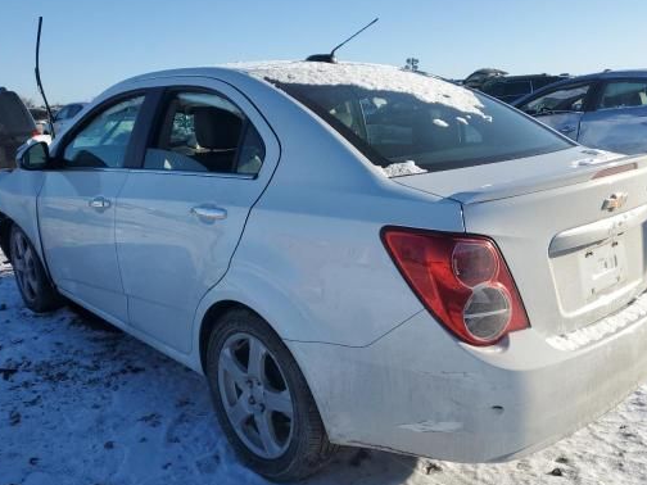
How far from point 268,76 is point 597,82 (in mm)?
6375

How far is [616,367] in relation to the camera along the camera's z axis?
2169 millimetres

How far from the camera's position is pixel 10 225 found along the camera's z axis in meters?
4.81

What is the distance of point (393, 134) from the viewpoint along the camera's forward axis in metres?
2.56

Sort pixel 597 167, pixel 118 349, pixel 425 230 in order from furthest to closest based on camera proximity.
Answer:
1. pixel 118 349
2. pixel 597 167
3. pixel 425 230

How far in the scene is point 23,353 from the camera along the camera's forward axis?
390 cm

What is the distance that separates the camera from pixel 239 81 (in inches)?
109

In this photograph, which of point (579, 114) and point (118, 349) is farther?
point (579, 114)

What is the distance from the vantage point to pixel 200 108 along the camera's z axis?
9.77 feet

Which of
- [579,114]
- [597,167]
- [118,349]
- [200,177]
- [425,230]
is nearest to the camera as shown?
[425,230]

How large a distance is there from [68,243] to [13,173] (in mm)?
1249

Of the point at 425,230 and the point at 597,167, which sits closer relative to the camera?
the point at 425,230

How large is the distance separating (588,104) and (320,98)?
20.9 ft

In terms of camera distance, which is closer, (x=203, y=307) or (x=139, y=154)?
(x=203, y=307)

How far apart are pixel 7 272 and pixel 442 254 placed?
17.1 ft

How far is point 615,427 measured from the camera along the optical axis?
9.43ft

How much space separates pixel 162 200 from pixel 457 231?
1506mm

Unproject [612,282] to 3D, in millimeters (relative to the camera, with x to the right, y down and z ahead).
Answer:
(1044, 147, 2307)

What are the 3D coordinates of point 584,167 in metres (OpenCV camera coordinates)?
(0.94, -0.27, 2.31)

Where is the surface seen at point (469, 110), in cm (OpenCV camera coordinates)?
(67, -61, 298)

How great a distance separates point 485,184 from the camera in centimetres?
212

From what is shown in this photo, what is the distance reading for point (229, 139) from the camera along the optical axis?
2.76 metres

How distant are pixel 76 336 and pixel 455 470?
8.90 ft
